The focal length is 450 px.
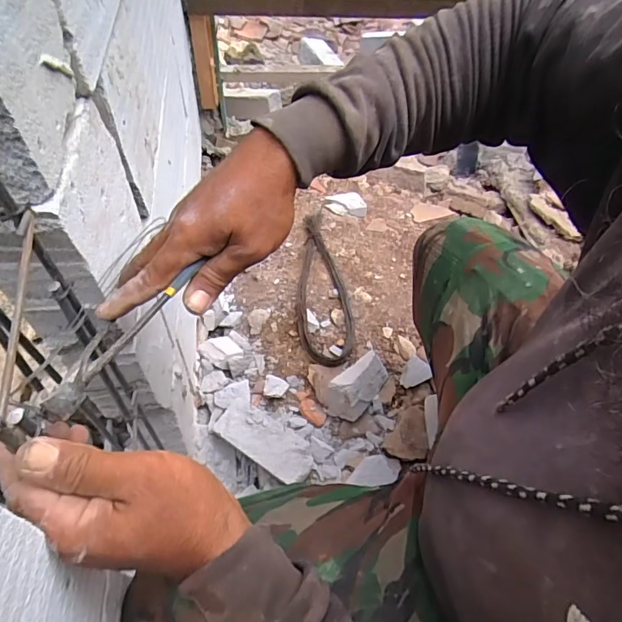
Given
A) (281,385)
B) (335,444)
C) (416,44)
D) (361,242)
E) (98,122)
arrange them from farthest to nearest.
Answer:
(361,242) > (281,385) > (335,444) > (98,122) > (416,44)

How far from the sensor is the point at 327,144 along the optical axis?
32.9 cm

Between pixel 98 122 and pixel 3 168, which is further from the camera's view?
pixel 98 122

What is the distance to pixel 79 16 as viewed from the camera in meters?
0.36

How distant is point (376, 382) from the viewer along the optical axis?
85.6cm

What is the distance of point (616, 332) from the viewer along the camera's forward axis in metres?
0.22

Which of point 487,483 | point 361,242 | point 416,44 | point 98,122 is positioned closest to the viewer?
point 487,483

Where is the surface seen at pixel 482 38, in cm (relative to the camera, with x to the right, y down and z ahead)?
(13.3, -21.0, 33.8)

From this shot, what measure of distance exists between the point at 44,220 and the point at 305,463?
0.57m

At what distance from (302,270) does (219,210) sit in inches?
29.36

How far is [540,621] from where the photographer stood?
219 millimetres

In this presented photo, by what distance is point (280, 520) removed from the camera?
1.270 feet

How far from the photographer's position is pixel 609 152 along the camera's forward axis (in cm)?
30.3

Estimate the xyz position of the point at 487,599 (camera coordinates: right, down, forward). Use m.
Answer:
(0.103, 0.168, 0.270)

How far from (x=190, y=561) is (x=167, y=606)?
0.319 ft

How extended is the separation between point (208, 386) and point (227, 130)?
34.16 inches

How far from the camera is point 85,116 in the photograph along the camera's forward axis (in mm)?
377

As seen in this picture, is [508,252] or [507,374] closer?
[507,374]

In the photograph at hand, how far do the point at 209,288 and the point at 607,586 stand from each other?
0.933 ft

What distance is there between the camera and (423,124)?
367 millimetres

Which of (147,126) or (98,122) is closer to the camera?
(98,122)

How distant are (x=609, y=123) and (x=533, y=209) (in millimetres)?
1042

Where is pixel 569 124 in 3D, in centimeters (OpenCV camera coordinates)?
(18.7, -13.5, 31.7)
